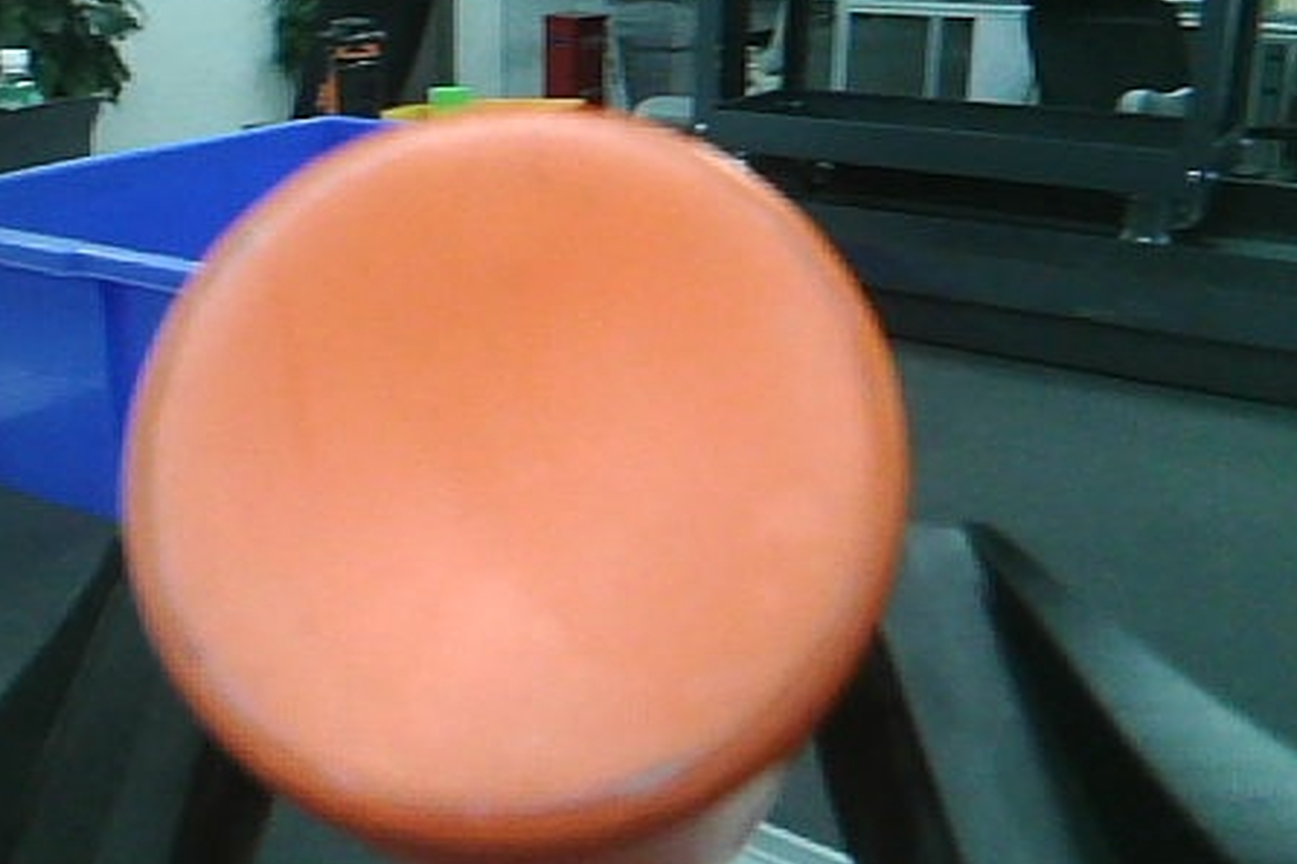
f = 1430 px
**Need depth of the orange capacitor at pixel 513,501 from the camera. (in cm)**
I'd say 8.7 cm.

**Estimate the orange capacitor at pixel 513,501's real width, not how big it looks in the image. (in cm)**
4.8 cm

